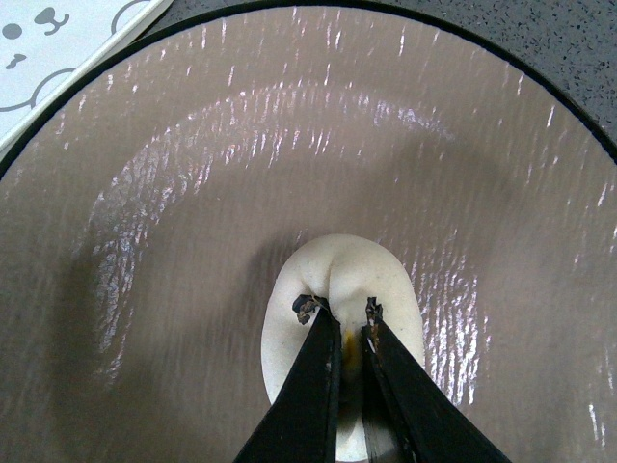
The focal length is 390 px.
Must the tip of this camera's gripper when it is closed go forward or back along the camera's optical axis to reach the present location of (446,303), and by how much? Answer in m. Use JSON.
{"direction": "forward", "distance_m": 0.034}

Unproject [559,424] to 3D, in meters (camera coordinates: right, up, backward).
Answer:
(0.076, -0.057, -0.115)

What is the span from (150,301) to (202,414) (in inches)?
1.67

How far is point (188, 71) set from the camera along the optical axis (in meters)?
0.137

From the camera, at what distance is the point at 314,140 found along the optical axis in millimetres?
149

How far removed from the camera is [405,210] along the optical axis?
0.144 m

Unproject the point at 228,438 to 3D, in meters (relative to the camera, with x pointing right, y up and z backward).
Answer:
(-0.026, -0.066, -0.125)

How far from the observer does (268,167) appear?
0.488 ft

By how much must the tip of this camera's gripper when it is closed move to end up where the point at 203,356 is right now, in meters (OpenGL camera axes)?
(-0.045, -0.020, -0.031)

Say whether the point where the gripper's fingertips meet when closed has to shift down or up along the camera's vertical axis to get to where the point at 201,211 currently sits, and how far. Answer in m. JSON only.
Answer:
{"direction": "up", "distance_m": 0.031}

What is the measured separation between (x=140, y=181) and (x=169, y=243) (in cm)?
2.5

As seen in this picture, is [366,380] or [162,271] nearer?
[366,380]

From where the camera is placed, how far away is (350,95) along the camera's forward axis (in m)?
0.147

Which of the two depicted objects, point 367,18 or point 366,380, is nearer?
point 366,380

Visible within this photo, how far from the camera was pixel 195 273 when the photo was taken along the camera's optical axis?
5.51 inches

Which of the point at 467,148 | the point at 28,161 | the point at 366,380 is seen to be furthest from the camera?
the point at 467,148

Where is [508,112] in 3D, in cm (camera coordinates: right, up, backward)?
(7.0, 4.4, -13.4)

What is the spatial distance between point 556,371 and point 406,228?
0.217 feet

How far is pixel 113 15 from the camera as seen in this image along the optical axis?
200 millimetres

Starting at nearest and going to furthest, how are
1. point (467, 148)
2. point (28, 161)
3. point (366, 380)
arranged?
point (366, 380) → point (28, 161) → point (467, 148)

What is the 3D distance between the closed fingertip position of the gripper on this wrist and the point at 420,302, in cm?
4.5

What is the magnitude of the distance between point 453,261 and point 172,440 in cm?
11.3

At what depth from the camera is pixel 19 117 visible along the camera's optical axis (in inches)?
7.21

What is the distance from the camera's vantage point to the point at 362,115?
5.81 inches

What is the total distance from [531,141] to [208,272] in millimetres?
123

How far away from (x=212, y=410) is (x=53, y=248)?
7.5 cm
